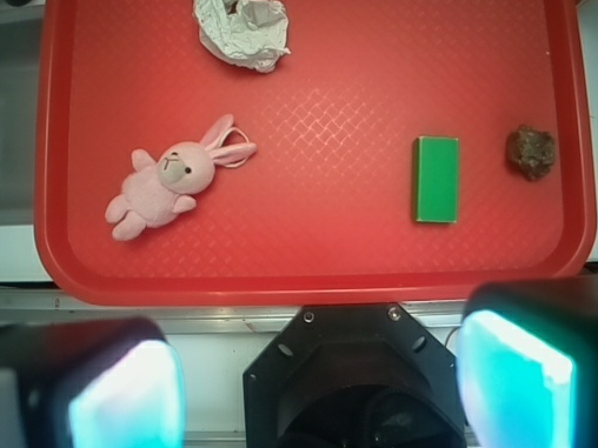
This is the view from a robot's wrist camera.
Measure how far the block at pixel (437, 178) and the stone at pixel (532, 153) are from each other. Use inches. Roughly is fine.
About 3 inches
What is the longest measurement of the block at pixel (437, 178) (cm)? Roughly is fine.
About 6 centimetres
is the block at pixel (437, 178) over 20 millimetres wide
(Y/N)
Y
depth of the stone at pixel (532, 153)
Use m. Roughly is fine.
About 0.28 metres
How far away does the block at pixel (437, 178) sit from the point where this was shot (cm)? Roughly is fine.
About 28 centimetres
